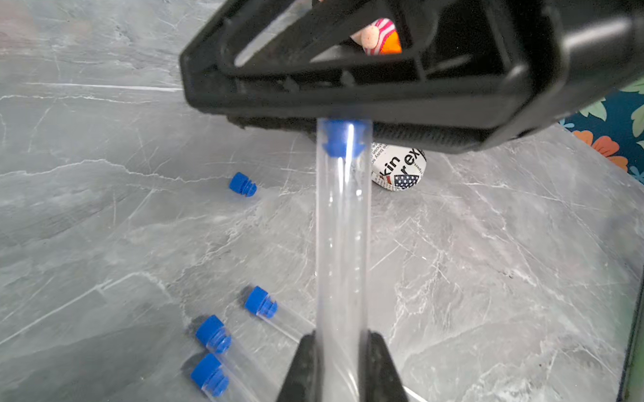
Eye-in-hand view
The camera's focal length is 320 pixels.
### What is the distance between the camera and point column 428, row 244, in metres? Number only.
0.301

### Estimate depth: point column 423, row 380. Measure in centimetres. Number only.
24.0

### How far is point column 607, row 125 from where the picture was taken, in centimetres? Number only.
46.7

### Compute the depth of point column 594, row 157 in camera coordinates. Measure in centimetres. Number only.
43.0

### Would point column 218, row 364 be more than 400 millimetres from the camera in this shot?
Nope

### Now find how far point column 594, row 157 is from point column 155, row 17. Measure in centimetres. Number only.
62.1

